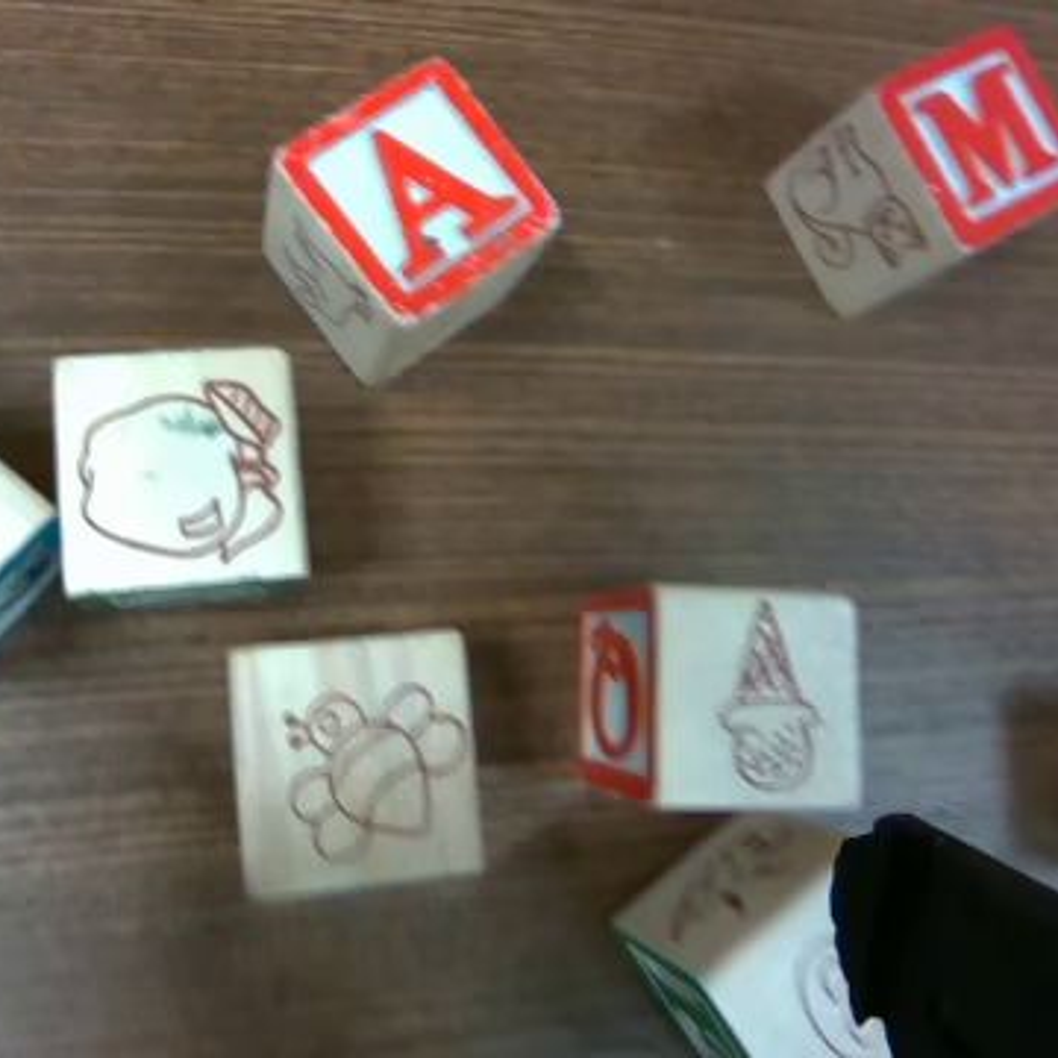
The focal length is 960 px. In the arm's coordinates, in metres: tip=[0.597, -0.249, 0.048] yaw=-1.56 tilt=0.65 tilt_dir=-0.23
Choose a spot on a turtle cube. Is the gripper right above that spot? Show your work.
Turtle cube: pixel (354, 718)
Spot straight below the gripper: (361, 837)
Offset right in the image ≈ -0.002 m
Offset up in the image ≈ 0.015 m
Image right, in the arm's axes = (cos(yaw), sin(yaw)) = (cos(-1.56), sin(-1.56)) = (0.011, -1.000)
Image up, in the arm's axes = (-sin(yaw), cos(yaw)) = (1.000, 0.011)
Move = offset right × image right + offset up × image up = -0.002 × (0.011, -1.000) + 0.015 × (1.000, 0.011) = (0.015, 0.002) m
Goal = tip + move = (0.597, -0.249) + (0.015, 0.002) = (0.612, -0.247) m
Distance to move = √(0.015² + 0.002²) = 0.015 m
Lined up (within 0.02 m)? 0.015 < 0.02, so yes
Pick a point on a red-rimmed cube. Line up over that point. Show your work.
Red-rimmed cube: pixel (947, 160)
Spot straight below the gripper: (361, 837)
Offset right in the image ≈ 0.089 m
Offset up in the image ≈ 0.100 m
Image right, in the arm's axes = (cos(yaw), sin(yaw)) = (cos(-1.56), sin(-1.56)) = (0.011, -1.000)
Image up, in the arm's axes = (-sin(yaw), cos(yaw)) = (1.000, 0.011)
Move = offset right × image right + offset up × image up = 0.089 × (0.011, -1.000) + 0.100 × (1.000, 0.011) = (0.101, -0.088) m
Goal = tip + move = (0.597, -0.249) + (0.101, -0.088) = (0.698, -0.337) m
Distance to move = √(0.101² + (-0.088)²) = 0.134 m
Lined up before moving (within 0.02 m)? 0.134 ≥ 0.02, so no
